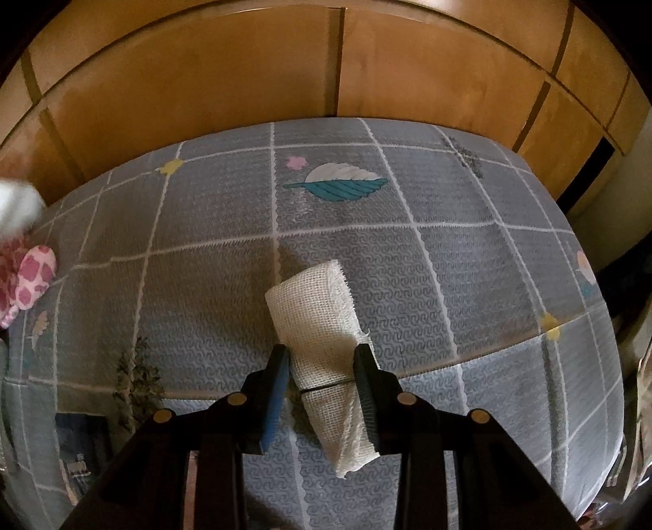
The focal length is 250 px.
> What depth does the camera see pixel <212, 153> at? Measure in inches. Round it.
Estimated at 8 inches.
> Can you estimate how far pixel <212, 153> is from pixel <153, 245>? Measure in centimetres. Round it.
Roughly 11 centimetres.
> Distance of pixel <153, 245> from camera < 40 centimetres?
Yes
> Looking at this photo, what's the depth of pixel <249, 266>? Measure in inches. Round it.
The depth is 6 inches.
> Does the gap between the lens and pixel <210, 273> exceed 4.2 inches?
Yes
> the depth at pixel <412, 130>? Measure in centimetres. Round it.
Close to 25 centimetres.
